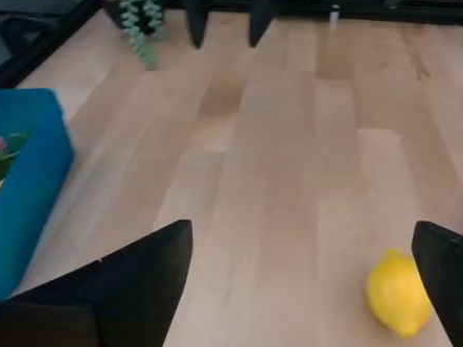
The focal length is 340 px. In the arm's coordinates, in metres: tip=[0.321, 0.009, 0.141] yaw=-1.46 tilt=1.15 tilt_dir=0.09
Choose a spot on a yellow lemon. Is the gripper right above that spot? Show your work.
Yellow lemon: at (399, 301)
Where the gripper would land: below the image
Error right in the image ~ 0.074 m
Error up in the image ~ 0.035 m
Image right, in the arm's axes = (cos(yaw), sin(yaw)) = (cos(-1.46), sin(-1.46)) = (0.111, -0.994)
Image up, in the arm's axes = (-sin(yaw), cos(yaw)) = (0.994, 0.111)
Move = error right * image right + error up * image up = 0.074 * (0.111, -0.994) + 0.035 * (0.994, 0.111) = (0.043, -0.070) m
Goal = tip + move = (0.321, 0.009) + (0.043, -0.070) = (0.364, -0.061) m
Distance to move = sqrt(0.043**2 + (-0.070)**2) = 0.082 m
Lined up (within 0.02 m)? 0.082 >= 0.02, so no
